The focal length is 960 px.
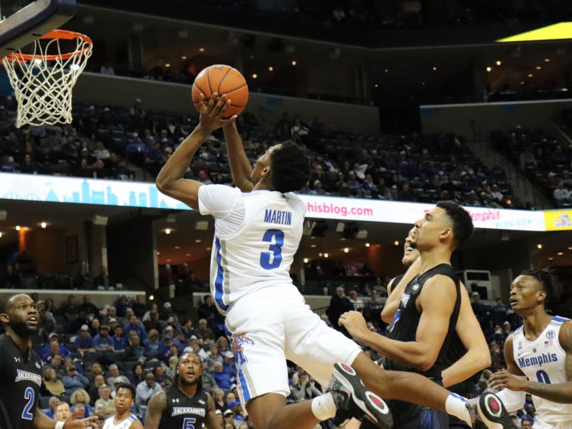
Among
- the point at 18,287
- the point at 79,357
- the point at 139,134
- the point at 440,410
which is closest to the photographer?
the point at 440,410

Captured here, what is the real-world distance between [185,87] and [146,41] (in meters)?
2.81

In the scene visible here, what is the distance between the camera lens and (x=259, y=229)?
5441mm

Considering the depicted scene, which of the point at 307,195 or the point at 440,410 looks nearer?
the point at 440,410

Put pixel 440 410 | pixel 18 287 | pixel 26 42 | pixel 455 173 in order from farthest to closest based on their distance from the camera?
pixel 455 173, pixel 18 287, pixel 26 42, pixel 440 410

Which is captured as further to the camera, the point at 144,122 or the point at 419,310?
the point at 144,122

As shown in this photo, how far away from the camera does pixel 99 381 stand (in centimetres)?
1484

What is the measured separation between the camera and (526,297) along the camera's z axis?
7.30m

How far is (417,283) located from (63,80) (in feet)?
32.9

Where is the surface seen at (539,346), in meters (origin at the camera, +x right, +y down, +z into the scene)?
(1.90, 0.99, 7.21)

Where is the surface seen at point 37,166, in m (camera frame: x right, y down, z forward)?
(-5.50, -1.06, 21.20)

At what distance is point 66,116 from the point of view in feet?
47.8

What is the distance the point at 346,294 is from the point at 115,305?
7.48 m

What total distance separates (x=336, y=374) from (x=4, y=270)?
22.6m

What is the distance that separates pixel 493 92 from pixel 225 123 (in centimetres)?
3062

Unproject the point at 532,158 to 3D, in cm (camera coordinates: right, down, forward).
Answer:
(824, -186, 3224)

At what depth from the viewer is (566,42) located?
3544 cm

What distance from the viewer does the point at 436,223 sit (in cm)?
571

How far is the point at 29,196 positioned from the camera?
20.5 m

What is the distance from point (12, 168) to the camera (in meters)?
20.6

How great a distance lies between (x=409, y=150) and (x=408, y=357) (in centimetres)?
2688

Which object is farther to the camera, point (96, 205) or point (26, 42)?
point (96, 205)

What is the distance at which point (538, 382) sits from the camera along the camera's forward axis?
272 inches
